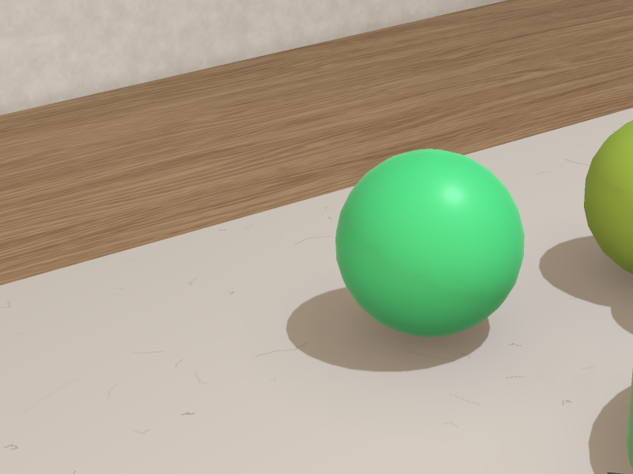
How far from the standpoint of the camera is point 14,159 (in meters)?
2.85

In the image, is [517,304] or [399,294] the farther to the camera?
[517,304]

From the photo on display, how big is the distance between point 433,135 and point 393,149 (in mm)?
154

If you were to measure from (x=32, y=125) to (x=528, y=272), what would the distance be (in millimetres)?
2944

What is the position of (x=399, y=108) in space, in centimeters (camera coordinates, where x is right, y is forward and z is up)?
(24.4, 312.0, 38.0)

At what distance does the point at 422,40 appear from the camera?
12.760 feet

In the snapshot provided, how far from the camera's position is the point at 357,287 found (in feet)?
1.01

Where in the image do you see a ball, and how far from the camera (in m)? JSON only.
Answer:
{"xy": [430, 242], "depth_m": 0.292}

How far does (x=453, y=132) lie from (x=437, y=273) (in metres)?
2.64

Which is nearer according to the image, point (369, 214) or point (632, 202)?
point (369, 214)

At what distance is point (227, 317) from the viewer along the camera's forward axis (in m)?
0.34

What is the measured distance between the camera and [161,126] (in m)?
3.07

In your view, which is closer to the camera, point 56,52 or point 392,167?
point 392,167

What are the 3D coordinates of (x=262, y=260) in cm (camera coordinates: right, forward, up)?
(-2.0, 38.3, -0.8)

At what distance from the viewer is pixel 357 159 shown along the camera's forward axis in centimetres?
272.9

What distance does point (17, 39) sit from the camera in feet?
10.54

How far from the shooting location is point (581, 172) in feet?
1.47
